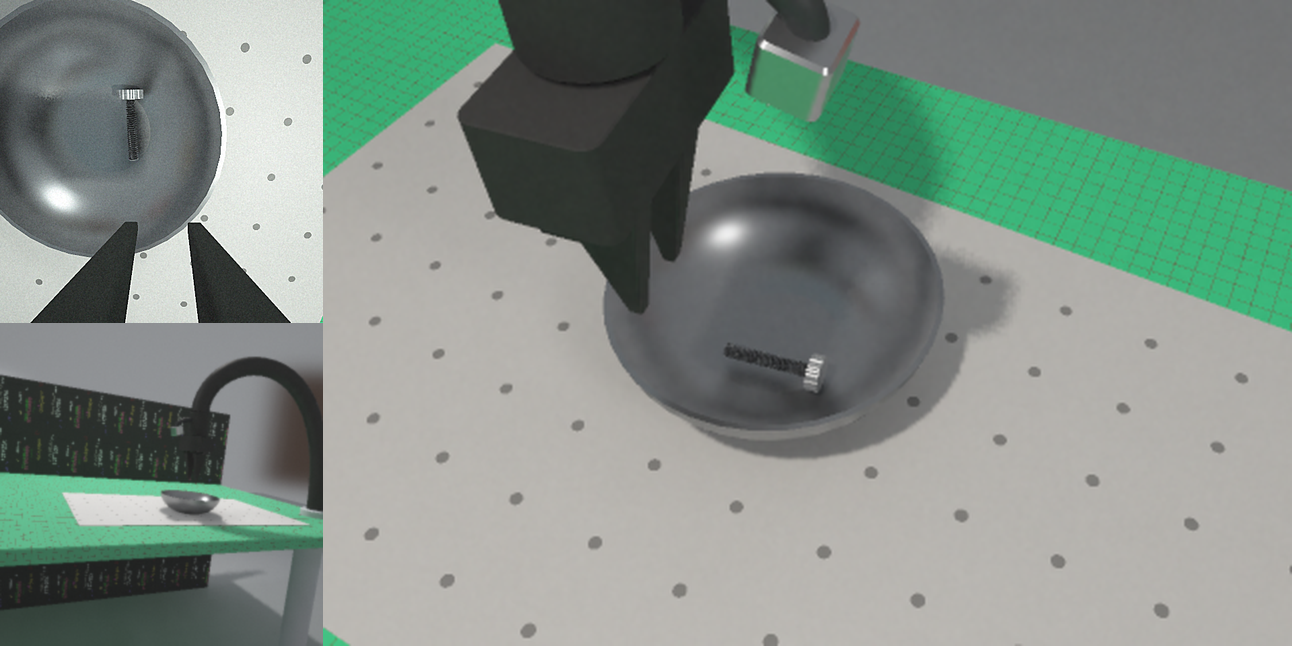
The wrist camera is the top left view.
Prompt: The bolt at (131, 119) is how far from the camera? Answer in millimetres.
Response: 193 mm

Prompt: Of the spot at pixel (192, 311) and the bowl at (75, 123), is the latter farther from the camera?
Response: no

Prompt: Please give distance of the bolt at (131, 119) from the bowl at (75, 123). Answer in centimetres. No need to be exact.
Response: 5 cm

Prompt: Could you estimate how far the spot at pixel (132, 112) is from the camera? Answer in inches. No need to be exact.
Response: 8 in

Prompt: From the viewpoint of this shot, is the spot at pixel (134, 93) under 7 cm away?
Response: no

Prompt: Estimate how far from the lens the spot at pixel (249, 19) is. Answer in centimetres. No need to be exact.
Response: 19 cm

